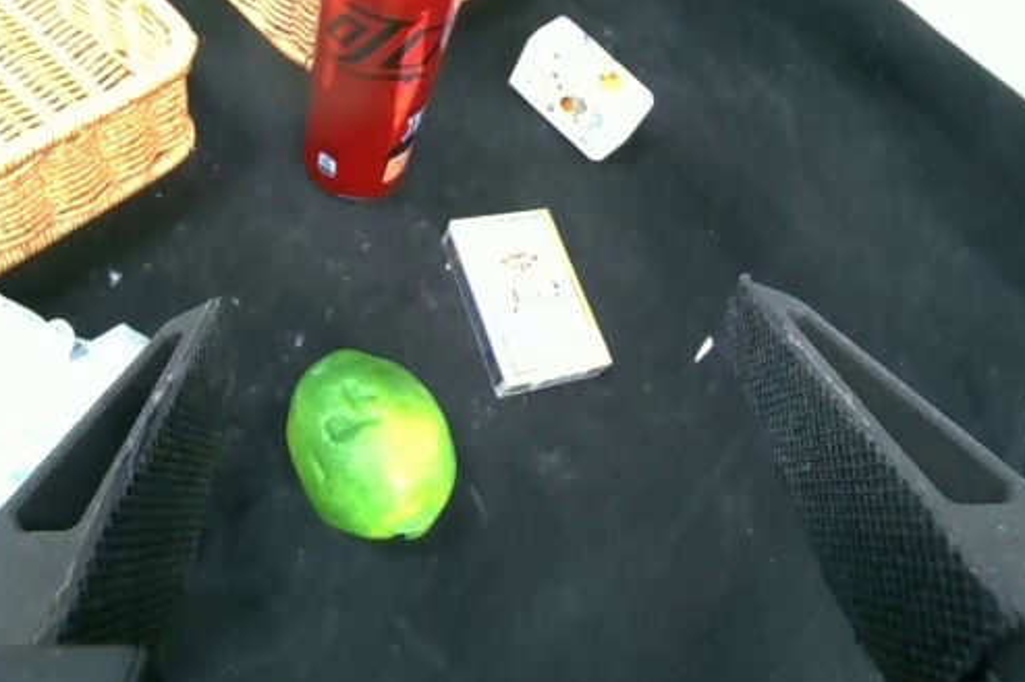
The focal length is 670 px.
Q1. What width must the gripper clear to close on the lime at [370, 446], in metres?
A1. roughly 0.066 m

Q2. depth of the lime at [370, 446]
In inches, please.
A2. I'd estimate 10.0 in.

